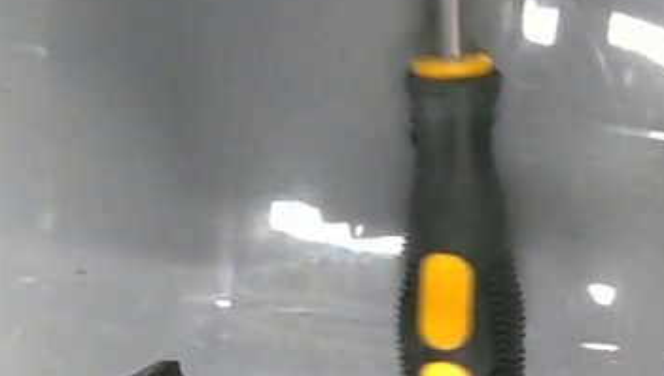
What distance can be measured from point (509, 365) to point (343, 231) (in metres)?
0.05

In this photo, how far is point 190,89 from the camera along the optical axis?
0.565ft

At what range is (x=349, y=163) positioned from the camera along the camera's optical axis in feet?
0.57

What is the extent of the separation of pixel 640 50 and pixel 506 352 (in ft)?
0.22

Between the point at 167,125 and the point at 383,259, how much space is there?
5.3 cm

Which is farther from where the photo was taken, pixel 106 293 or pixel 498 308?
pixel 106 293

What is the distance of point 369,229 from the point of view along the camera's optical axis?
7.08 inches

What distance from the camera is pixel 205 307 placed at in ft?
0.62

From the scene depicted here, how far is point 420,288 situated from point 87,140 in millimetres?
75

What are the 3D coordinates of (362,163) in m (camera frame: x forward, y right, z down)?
(0.175, 0.007, -0.005)

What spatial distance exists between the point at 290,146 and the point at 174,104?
0.080 ft

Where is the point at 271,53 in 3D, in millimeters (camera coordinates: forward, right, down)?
(168, -11, -26)

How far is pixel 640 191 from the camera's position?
0.17 metres

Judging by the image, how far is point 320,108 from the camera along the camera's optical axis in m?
0.17

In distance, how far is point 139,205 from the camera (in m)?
0.18

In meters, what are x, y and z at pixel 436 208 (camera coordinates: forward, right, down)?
(0.166, 0.021, 0.004)

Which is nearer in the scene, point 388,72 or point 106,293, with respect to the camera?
point 388,72

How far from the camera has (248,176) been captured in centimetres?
17.8

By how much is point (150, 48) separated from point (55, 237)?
4.8 cm

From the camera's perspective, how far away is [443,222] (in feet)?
0.54
